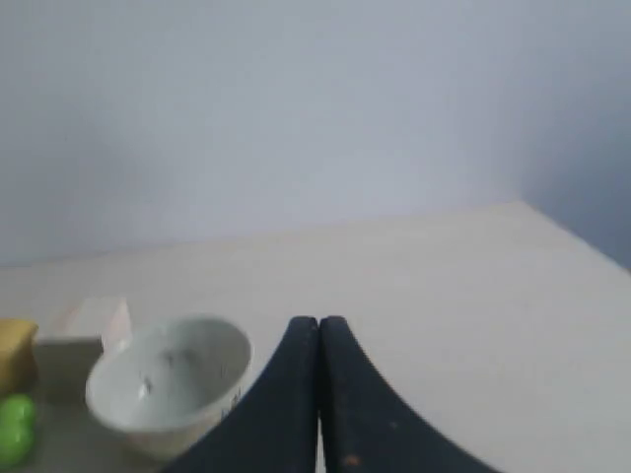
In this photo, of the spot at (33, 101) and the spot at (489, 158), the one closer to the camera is the spot at (33, 101).
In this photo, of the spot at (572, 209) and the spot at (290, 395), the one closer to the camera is the spot at (290, 395).
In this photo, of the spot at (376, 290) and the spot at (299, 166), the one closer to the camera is the spot at (376, 290).
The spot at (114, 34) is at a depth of 573mm.
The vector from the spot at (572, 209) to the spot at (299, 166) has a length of 442mm.
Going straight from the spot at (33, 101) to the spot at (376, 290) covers 468mm.
